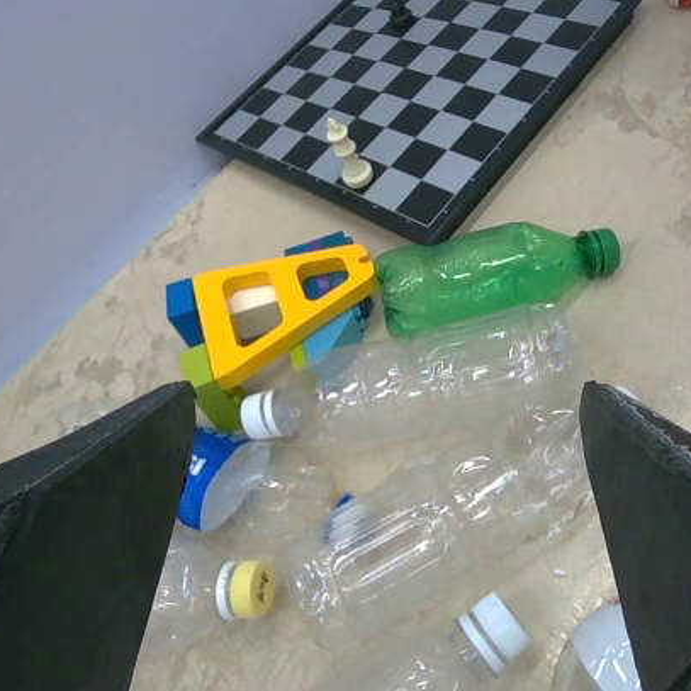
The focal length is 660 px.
(1) A gripper heading camera-right to come level with the green cap near [601, 250] halts here. Which error is this, overshot or stopped short?
Solution: stopped short
(2) If a hook dragged the green bottle near [462, 277] horizontally until it reached the nearer side edge of the picture, would it move left or right?
Solution: right
(3) If the green bottle near [462, 277] were pulled directly toward the yellow cap near [247, 583], would it move to the right or left in the image?
Solution: left
(4) After rotating the photo 90 degrees counterclockwise, is the white cap near [491, 629] lower or higher than the green cap near [601, 250]?
Solution: lower
(5) If the yellow cap near [247, 583] slid steadily rightward across the picture while the white cap near [491, 629] stayed put, would their side-to-side gap shrink at first?
Solution: yes
(6) Reading the photo row by row from the bottom, which of the green bottle near [462, 277] or the yellow cap near [247, 583] would you reach first?
Solution: the yellow cap
